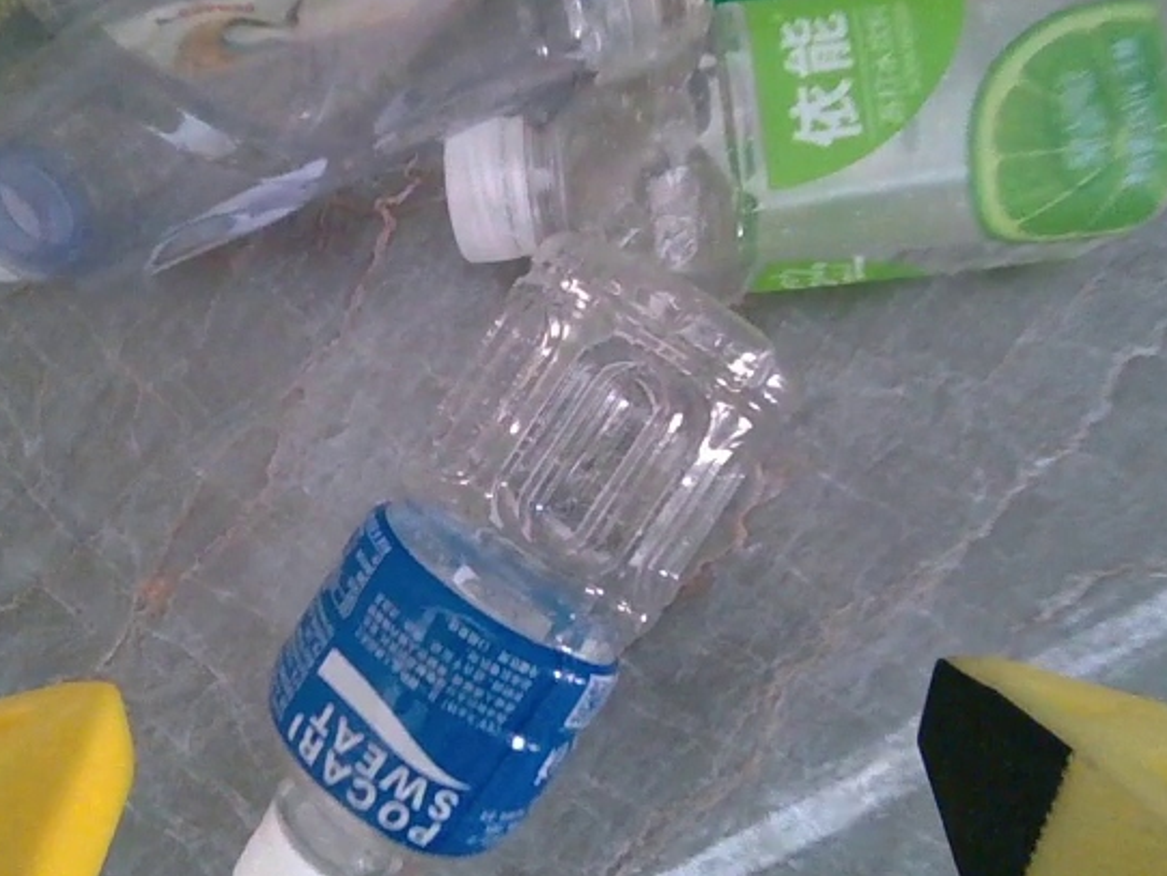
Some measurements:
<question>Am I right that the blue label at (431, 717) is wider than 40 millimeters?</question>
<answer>Yep.</answer>
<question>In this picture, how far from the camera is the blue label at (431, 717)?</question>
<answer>15.4 centimeters.</answer>
